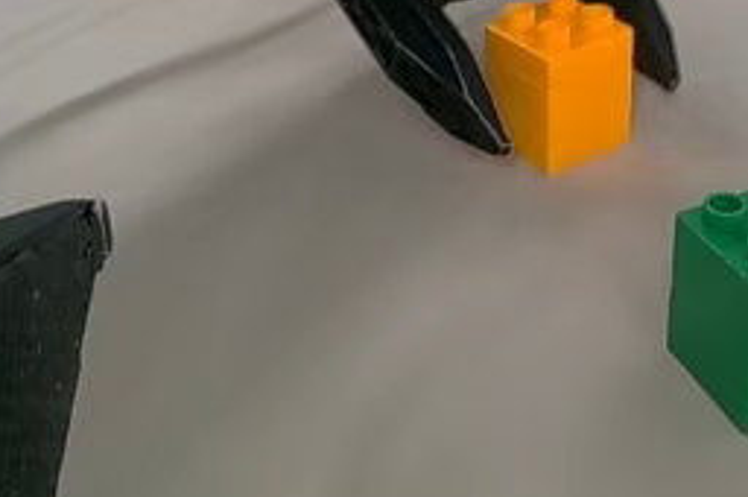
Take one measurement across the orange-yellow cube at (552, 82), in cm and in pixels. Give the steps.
Physical size ≈ 4.1 cm
Opposite edges: (497, 101), (633, 56)
Apparent size = √((633 - 497)² + (101 - 56)²) = 143 px
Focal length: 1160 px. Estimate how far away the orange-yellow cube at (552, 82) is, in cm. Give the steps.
Depth = focal length · physical size / apparent size = 1160 · 4.1 / 143 = 33.3 cm
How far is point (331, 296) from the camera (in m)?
0.29
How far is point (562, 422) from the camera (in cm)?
24.7
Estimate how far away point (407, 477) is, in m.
0.24
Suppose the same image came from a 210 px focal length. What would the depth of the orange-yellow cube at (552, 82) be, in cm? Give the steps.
Depth = focal length · physical size / apparent size = 210 · 4.1 / 143 = 6.0 cm
